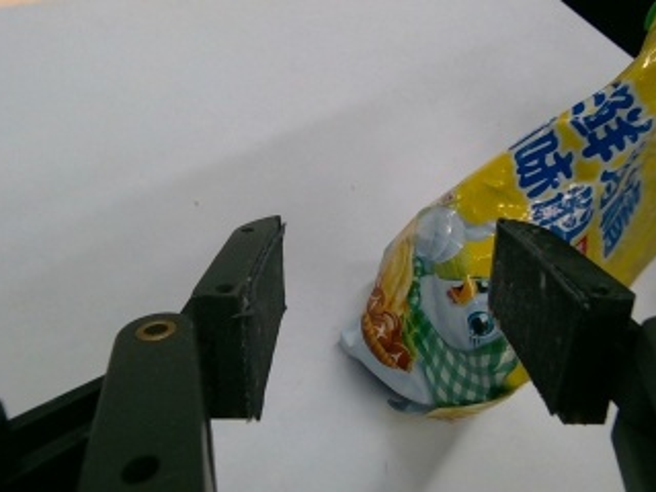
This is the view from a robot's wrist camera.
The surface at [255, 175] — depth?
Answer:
10.5 inches.
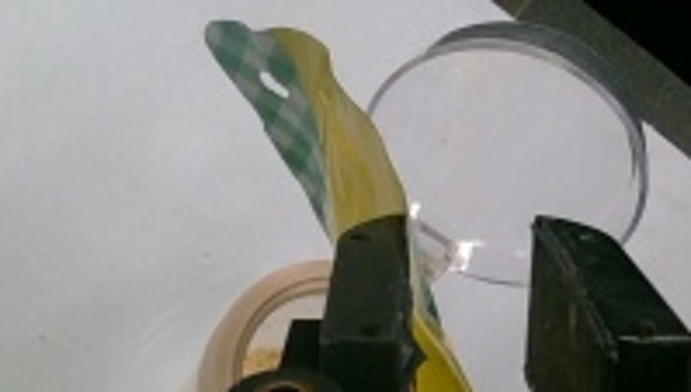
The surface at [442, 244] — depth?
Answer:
9.2 inches.
